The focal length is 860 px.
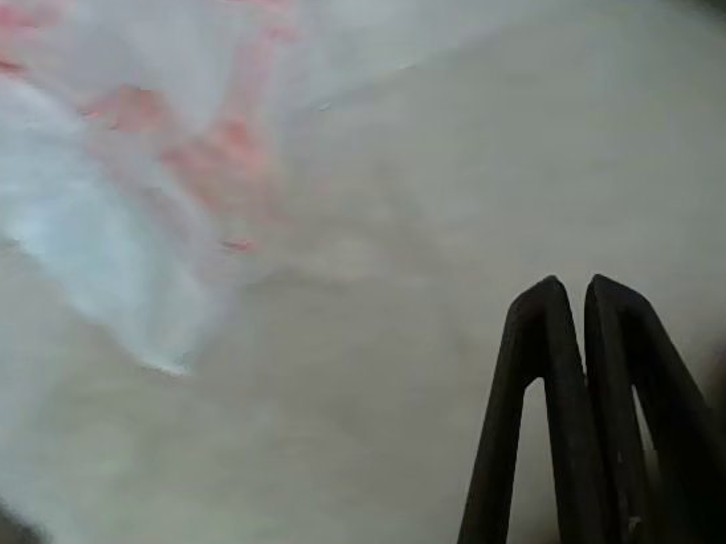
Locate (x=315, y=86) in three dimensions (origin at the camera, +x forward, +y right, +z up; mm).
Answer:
(452, -22, 93)

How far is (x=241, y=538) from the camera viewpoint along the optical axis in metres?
0.599

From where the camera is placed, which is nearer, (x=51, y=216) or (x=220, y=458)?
(x=51, y=216)

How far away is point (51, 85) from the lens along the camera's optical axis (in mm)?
383

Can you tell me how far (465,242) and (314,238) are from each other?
3.47 inches

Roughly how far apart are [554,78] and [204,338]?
248 mm

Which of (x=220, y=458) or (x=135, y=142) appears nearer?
(x=135, y=142)

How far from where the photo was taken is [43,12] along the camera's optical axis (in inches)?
14.60

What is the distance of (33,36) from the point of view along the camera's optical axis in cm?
37.3

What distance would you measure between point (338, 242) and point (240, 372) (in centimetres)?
10.4

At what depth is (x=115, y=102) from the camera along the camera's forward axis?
44.5 cm

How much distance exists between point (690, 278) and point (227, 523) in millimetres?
354

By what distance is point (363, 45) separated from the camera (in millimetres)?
445

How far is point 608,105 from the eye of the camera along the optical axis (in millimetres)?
480

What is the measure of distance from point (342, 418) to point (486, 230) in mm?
157

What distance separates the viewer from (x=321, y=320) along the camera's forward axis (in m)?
0.522

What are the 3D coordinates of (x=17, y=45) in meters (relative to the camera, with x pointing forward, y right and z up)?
(0.373, -0.134, 0.088)

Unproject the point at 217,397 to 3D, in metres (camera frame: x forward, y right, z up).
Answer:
(0.539, -0.087, -0.078)

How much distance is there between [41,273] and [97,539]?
20.0 centimetres

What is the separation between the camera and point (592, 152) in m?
0.493

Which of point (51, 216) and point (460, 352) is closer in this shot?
point (51, 216)
